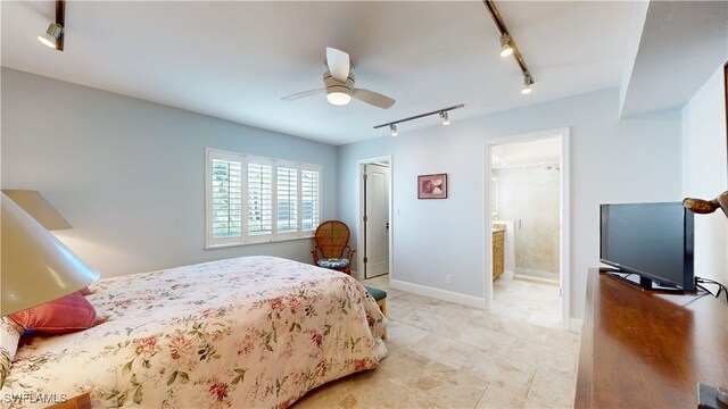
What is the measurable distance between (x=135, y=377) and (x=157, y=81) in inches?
95.8

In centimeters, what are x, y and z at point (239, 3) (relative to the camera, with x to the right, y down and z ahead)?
(-70, -113, 154)

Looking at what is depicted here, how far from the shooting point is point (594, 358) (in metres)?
0.89

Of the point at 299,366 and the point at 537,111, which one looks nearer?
the point at 299,366

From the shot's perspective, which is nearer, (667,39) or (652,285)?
(667,39)

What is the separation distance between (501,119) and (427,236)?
180cm

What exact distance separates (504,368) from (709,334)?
1447 millimetres

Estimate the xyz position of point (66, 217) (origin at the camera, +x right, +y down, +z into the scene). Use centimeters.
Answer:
(-269, 12, 247)

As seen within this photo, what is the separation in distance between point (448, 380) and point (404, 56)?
2461mm

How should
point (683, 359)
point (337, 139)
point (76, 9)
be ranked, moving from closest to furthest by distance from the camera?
point (683, 359), point (76, 9), point (337, 139)

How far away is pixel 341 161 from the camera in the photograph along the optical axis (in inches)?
199

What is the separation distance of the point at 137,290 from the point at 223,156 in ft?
6.79

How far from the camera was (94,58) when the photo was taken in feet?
6.86

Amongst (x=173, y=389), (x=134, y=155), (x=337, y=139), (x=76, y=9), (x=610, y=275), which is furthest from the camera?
(x=337, y=139)

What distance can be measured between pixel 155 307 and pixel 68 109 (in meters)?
2.27

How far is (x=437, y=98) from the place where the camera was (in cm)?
286

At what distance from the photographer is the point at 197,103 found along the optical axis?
301 centimetres

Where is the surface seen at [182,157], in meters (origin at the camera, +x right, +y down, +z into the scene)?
(-2.12, -0.55, 3.20)

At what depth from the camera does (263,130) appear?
13.1ft

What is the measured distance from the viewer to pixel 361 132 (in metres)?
4.18

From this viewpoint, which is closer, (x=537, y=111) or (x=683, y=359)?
(x=683, y=359)

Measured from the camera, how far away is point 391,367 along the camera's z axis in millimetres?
2223

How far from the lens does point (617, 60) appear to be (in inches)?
83.2
